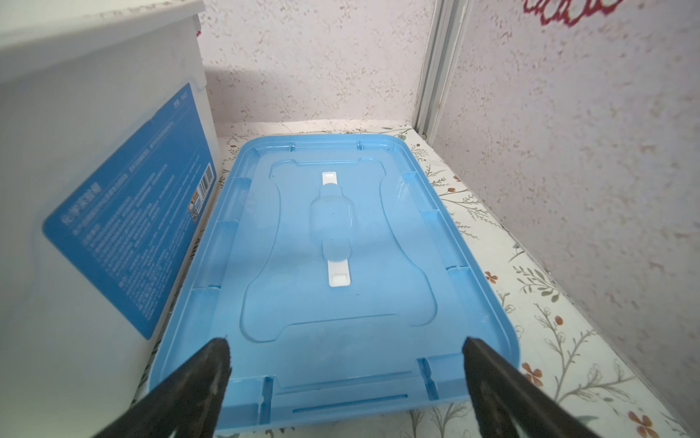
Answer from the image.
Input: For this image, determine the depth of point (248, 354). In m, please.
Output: 0.173
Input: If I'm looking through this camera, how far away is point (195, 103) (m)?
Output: 0.243
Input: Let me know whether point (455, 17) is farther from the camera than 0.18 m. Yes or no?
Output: yes
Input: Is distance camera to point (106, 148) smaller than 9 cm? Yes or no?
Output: no
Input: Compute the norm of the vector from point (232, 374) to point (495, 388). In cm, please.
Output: 16.0
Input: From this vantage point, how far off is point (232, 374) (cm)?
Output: 16.4
